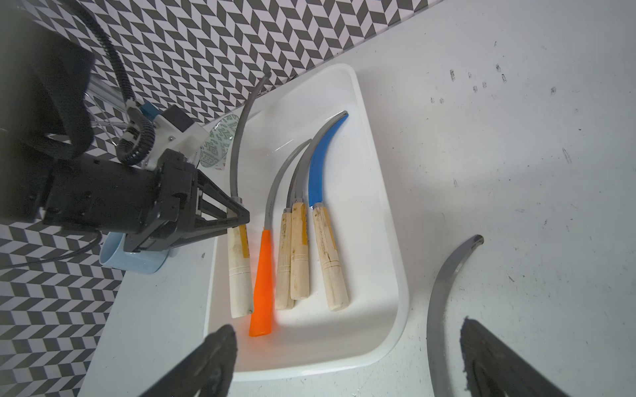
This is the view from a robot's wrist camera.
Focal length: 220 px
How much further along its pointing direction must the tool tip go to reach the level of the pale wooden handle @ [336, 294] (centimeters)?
12 centimeters.
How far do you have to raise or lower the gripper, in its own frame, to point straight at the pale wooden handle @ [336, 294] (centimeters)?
Down 11 centimeters.
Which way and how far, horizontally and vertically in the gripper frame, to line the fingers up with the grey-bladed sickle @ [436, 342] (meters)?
Right 0.09 meters; down 0.11 meters.
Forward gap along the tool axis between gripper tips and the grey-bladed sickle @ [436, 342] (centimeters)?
7 centimeters.
